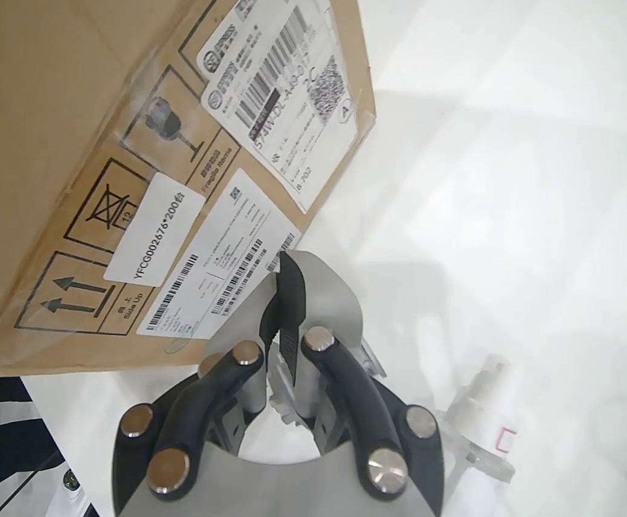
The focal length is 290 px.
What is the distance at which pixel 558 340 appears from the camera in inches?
6.84

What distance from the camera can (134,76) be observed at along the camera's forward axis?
9.2 cm

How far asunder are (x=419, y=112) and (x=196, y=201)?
19.5cm

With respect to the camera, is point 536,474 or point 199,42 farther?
point 536,474

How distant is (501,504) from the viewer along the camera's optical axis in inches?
6.38

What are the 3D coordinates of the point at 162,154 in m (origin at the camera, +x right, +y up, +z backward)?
(-0.061, 0.041, -0.114)

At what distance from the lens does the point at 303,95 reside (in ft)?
0.523

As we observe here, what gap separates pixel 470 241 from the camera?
0.203m

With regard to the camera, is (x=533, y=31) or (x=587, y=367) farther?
(x=533, y=31)

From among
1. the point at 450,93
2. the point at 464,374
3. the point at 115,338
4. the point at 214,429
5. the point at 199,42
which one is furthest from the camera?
the point at 450,93

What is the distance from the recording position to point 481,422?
5.82 inches

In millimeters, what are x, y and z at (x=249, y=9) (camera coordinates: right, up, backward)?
(-25, 98, -111)

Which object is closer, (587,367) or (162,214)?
(162,214)

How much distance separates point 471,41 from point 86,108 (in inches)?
11.15

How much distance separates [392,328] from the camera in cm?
20.5

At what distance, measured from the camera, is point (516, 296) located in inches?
7.33

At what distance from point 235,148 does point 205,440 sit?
0.400 ft

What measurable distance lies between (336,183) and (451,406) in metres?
0.172

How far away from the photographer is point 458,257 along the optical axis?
202 millimetres

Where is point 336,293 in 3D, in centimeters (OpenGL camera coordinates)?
(0.7, -1.3, -9.7)

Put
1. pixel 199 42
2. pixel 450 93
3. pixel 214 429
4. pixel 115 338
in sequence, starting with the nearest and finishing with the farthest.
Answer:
pixel 214 429 → pixel 199 42 → pixel 115 338 → pixel 450 93

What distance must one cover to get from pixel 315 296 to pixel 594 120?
0.238 metres

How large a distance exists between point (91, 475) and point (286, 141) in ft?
1.123
